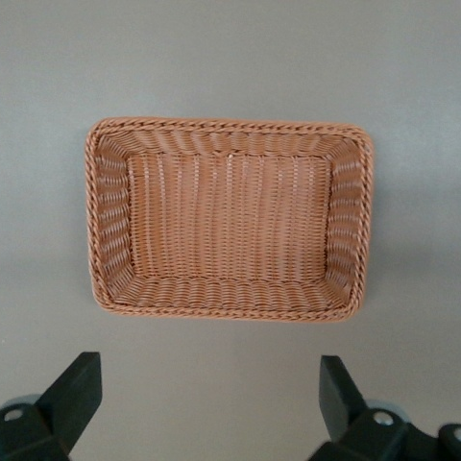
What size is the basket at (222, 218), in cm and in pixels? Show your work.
True span ≈ 34.5 cm
Edges: (87, 214), (369, 223)
Apparent span = sqrt((369 - 87)^2 + (223 - 214)^2) = 282 px
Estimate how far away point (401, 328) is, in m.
0.540
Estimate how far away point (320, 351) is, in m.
0.548
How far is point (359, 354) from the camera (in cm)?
54.8
